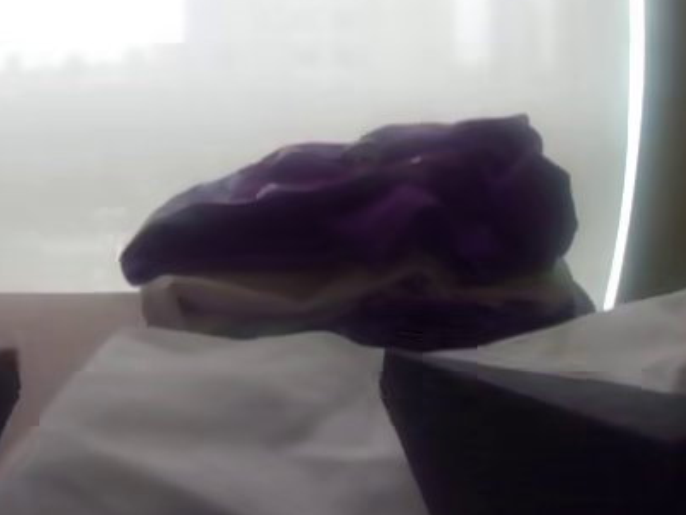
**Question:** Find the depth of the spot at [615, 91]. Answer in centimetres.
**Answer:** Approx. 73.6 centimetres

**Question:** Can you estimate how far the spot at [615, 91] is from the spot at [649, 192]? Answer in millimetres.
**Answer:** Approx. 149 millimetres

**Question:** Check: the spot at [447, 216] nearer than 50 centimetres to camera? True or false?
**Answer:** True

